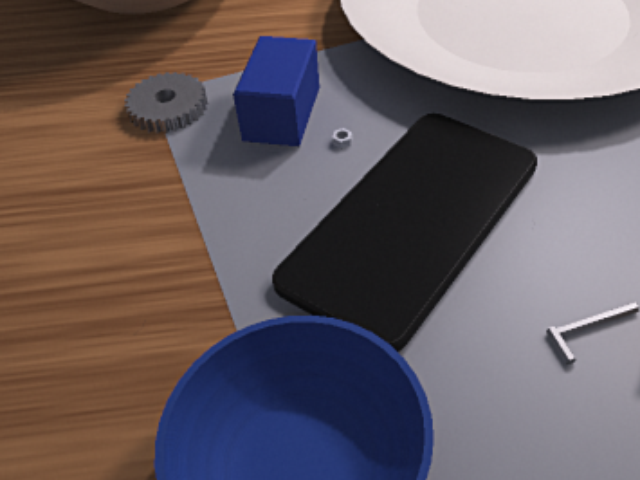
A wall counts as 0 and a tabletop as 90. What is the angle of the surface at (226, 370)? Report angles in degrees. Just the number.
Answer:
27
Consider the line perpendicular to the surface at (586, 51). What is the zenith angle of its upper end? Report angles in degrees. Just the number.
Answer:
0
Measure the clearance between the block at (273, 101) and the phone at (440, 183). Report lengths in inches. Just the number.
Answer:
2
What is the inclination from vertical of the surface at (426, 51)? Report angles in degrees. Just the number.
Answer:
68
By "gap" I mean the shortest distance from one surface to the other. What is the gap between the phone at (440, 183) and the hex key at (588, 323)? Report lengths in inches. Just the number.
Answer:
2
